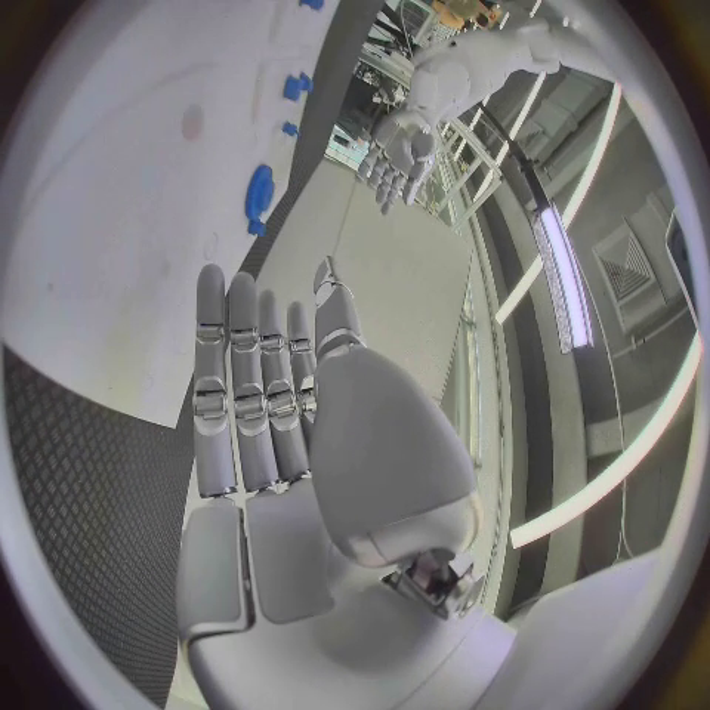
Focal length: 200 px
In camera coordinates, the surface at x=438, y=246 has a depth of 1132 millimetres.
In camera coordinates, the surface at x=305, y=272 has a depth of 1083 millimetres.
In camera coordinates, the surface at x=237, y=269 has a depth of 262 millimetres.
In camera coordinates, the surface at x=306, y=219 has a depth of 1030 millimetres.
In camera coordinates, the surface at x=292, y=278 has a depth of 1068 millimetres.
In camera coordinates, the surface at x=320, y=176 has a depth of 989 millimetres.
